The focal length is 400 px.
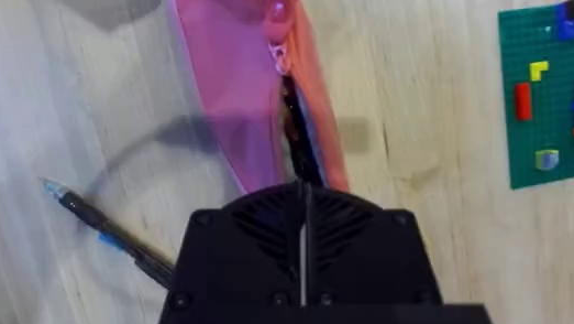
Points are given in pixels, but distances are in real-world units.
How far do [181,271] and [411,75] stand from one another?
272 mm

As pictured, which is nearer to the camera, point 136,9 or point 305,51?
point 305,51

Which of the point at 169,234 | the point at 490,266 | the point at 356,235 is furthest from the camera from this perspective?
the point at 490,266

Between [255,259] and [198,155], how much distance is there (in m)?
0.19

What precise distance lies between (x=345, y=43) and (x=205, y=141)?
14.1cm

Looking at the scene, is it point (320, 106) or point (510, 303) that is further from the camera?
point (510, 303)

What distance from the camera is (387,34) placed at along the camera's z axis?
13.22 inches

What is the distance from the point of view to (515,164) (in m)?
0.37

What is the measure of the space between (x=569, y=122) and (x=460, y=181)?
118mm

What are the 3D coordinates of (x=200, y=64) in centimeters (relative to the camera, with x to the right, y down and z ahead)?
(-6.0, -6.8, 28.3)

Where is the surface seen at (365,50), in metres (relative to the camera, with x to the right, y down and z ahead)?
(0.066, -0.094, 0.335)

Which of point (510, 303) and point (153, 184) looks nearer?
point (153, 184)

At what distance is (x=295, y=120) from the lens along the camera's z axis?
0.850 ft

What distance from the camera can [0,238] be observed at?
0.31m

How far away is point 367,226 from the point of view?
0.522 feet

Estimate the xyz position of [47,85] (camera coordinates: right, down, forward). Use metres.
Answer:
(-0.178, -0.057, 0.304)

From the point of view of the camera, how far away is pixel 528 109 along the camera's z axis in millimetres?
349

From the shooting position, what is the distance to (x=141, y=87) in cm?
31.3

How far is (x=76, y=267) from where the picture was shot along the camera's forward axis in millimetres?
324

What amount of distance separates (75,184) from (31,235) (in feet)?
0.17

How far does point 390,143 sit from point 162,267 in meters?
0.22

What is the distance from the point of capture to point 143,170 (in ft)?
1.05

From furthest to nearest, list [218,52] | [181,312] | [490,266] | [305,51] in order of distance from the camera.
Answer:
[490,266] > [218,52] > [305,51] > [181,312]
